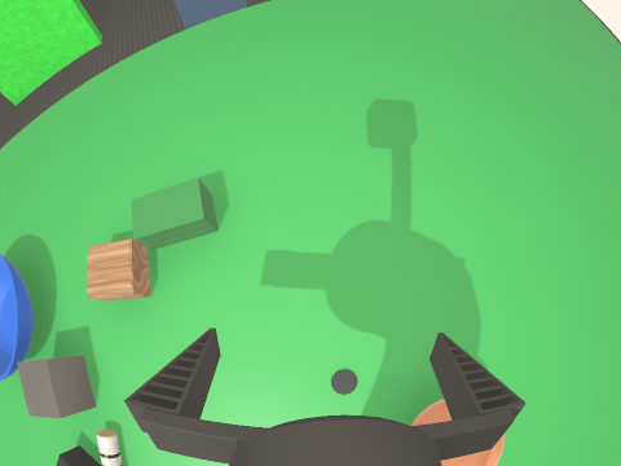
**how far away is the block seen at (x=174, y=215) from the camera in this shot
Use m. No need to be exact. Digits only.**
0.19

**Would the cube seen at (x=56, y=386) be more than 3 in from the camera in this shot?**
Yes.

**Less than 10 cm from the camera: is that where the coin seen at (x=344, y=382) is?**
No.

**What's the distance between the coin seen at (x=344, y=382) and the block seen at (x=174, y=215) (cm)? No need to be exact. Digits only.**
16

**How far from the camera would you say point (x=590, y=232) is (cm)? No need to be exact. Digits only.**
21

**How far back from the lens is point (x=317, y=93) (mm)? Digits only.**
253

